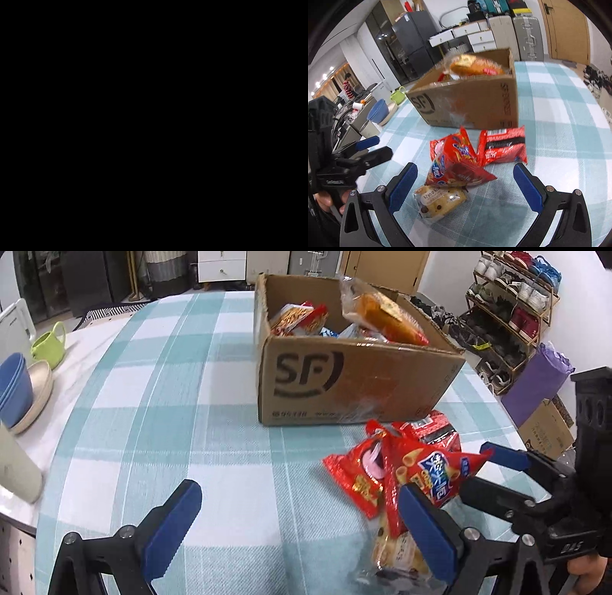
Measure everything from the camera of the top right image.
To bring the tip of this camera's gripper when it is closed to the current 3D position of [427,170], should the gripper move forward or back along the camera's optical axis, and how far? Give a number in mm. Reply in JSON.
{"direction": "forward", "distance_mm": 58}

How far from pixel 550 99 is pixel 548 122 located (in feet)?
0.247

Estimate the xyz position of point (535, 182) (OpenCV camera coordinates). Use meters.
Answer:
(0.053, 0.039, 0.070)

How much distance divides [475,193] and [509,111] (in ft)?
0.398

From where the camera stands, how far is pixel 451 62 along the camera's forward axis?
0.162 m

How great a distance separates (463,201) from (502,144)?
0.091m

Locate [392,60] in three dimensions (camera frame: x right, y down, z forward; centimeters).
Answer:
(-155.7, -151.4, 179.2)

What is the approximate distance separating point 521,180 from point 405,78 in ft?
9.371

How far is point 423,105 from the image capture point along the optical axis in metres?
0.203

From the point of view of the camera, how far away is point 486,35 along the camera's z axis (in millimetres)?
1175

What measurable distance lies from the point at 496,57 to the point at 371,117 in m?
0.677

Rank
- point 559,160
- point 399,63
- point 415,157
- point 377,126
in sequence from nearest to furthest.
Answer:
point 559,160
point 415,157
point 377,126
point 399,63

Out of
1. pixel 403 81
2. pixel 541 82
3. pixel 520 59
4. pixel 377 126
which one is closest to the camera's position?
pixel 541 82

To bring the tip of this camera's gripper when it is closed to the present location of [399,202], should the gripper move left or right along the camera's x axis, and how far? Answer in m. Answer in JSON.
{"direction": "left", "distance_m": 0.049}

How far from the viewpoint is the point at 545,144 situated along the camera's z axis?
5.90 inches

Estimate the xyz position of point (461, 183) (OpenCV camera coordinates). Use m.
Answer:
(-0.004, 0.059, 0.122)

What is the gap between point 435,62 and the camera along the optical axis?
174.0cm

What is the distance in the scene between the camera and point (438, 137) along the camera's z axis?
22.6 cm

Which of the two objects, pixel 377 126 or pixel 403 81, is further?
pixel 403 81

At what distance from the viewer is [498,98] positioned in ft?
0.457

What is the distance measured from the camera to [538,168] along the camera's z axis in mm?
132

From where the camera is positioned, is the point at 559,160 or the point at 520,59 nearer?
the point at 559,160

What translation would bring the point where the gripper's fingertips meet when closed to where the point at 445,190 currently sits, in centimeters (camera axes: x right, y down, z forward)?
(-2.7, 4.3, 1.1)

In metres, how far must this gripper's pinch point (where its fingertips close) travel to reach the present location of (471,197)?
0.054

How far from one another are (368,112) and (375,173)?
40.08 inches

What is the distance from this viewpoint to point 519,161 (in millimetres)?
151

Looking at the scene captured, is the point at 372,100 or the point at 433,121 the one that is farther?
the point at 372,100
